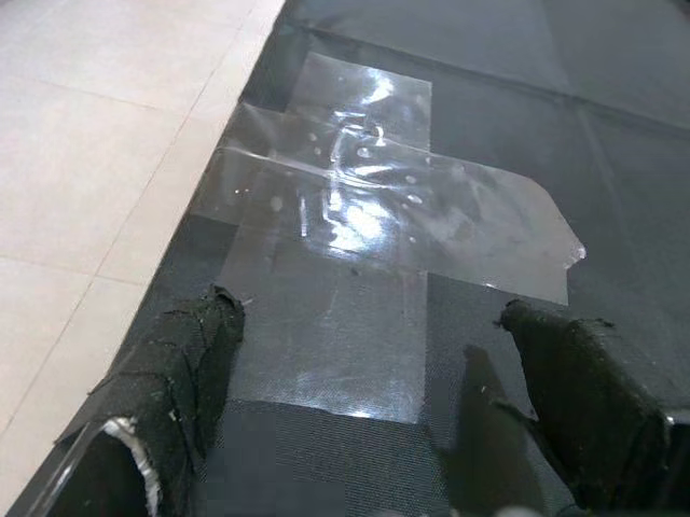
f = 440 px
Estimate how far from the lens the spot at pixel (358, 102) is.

Maybe 18.7 cm.

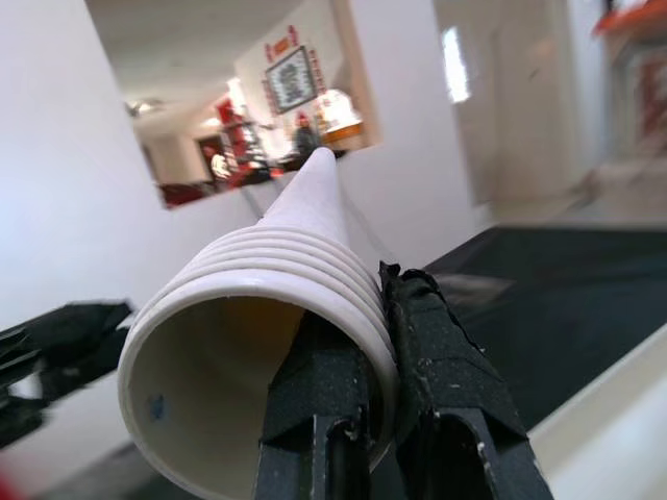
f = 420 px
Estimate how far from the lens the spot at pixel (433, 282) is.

Maybe 8.7 cm.

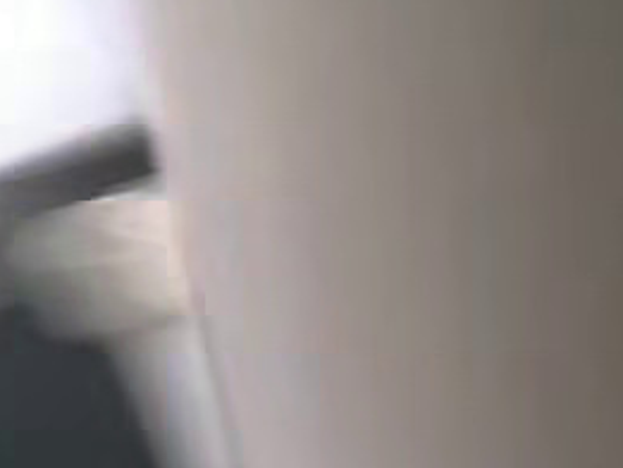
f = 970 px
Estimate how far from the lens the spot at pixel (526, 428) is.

Maybe 4.7 cm.

